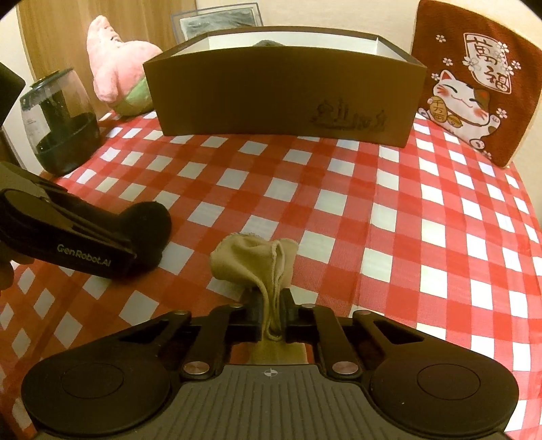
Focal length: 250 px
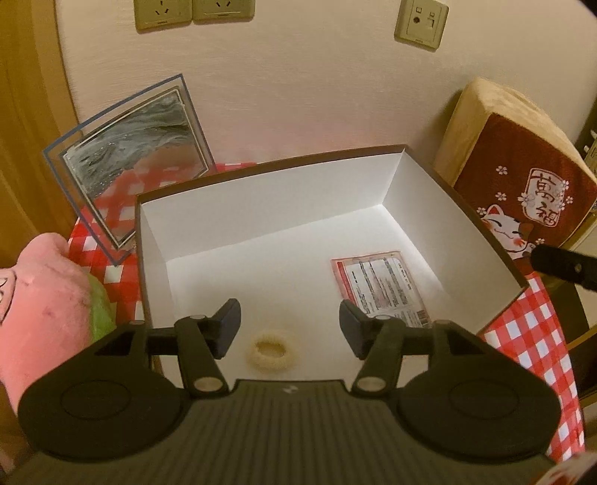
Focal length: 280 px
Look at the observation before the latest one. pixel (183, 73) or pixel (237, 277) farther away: pixel (183, 73)
